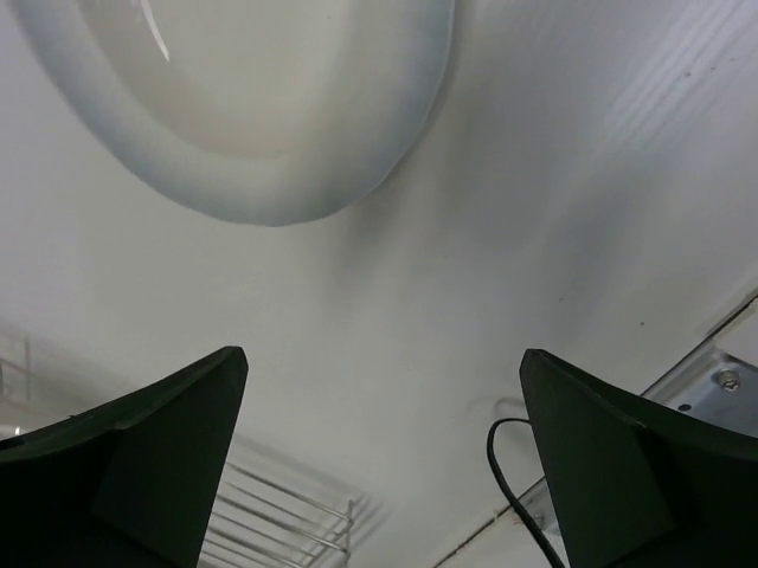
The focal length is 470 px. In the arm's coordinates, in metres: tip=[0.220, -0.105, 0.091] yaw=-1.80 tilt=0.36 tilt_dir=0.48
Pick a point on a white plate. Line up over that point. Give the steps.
White plate: at (262, 111)
Going straight down, the gripper lands at: (429, 219)
Offset right in the picture ~ -0.082 m
Offset up in the picture ~ 0.049 m
Picture right, in the arm's axes = (cos(yaw), sin(yaw)) = (cos(-1.80), sin(-1.80)) = (-0.227, -0.974)
Picture up, in the arm's axes = (-sin(yaw), cos(yaw)) = (0.974, -0.227)
Move = offset right * picture right + offset up * picture up = -0.082 * (-0.227, -0.974) + 0.049 * (0.974, -0.227) = (0.066, 0.069) m
Target = tip + move = (0.220, -0.105) + (0.066, 0.069) = (0.286, -0.036) m
Distance to move = sqrt(0.066**2 + 0.069**2) = 0.095 m
Lined up to begin with (within 0.02 m)? 0.095 >= 0.02, so no
